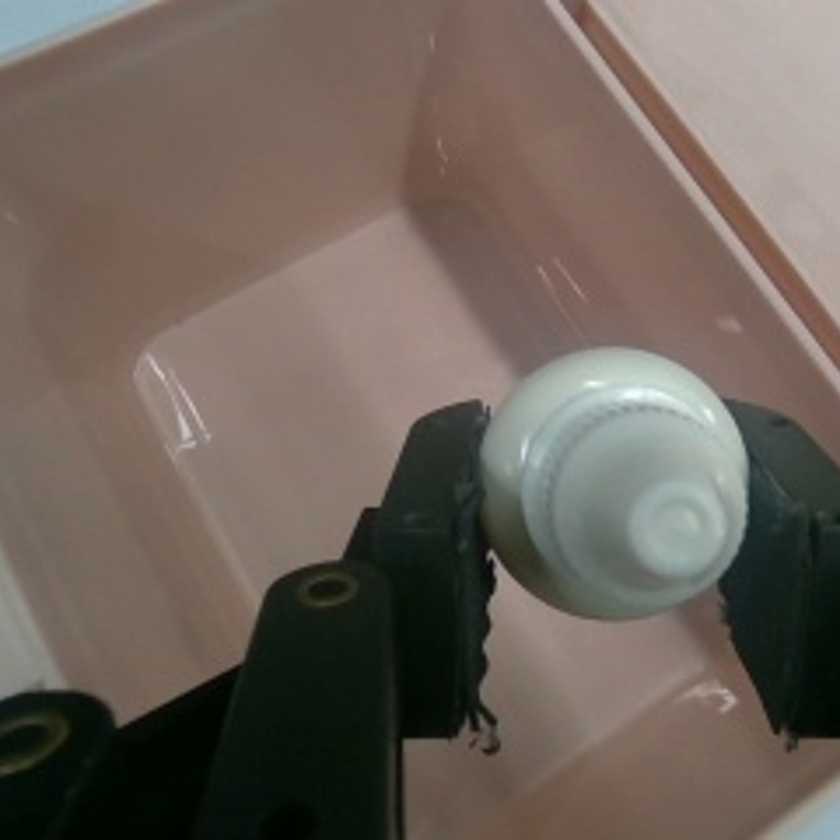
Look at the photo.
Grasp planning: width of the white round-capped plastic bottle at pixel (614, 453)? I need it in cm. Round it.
~3 centimeters
